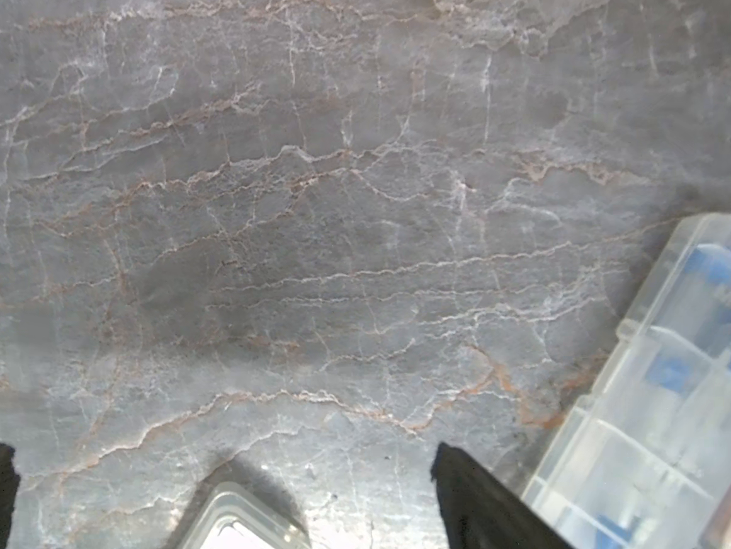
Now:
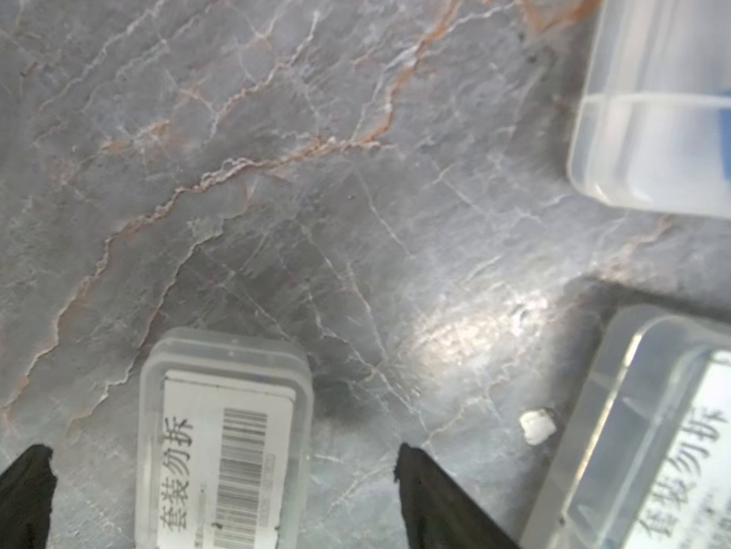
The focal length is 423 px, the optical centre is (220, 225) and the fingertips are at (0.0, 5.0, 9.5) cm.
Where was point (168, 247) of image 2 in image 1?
[256, 423]
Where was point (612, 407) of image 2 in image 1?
out of view
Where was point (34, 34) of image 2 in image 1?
[244, 246]
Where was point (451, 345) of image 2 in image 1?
out of view
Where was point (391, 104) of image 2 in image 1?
[432, 415]
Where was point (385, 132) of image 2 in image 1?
[422, 429]
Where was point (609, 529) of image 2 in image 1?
out of view
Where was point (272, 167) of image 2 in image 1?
[348, 411]
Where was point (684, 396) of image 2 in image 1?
out of view
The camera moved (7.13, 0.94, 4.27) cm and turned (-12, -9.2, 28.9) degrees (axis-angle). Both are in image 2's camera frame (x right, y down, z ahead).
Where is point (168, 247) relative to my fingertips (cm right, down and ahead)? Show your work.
Match in image 1: (256, 423)
Lens distortion: small
Corrected for the turn = (256, 423) rotated by (12, 9.2, -28.9) degrees = (388, 276)
Disparity in x = 388 − 168 = 220 px
Pixels from centre = 388 − 220 = 168 px
Depth = (focal length × move right − pixels from centre × move ahead) ÷ disparity = (423 × 7.13 − 168 × 4.27) ÷ 220 = (3015.99 − 717.36) ÷ 220 = 2298.63 ÷ 220 = 10.4 cm
Right of the camera = (x − centre x) × depth ÷ focal length = (168 − 220) × 10.4 ÷ 423 = -1.3 cm
Down from the camera = (y − centre y) × depth ÷ focal length = (247 − 225) × 10.4 ÷ 423 = 0.5 cm
Offset = (right, down, depth) − fingertips = (-1.3, 0.5, 10.4) − (0.0, 5.0, 9.5) = (-1.3, -4.5, 0.9) cm
If I closed now, would that point be between the fingertips? no
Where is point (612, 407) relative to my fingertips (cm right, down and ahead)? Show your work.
Match in image 1: out of view, so can't triangulate
Depth by eye ≈ 9.4 cm
Right of the camera ≈ 8.7 cm
Down from the camera ≈ 3.8 cm
Offset = (right, down, depth) − fingertips = (8.7, 3.8, 9.4) − (0.0, 5.0, 9.5) = (8.7, -1.2, -0.1) cm
If I closed now, would that point be between the fingertips? no
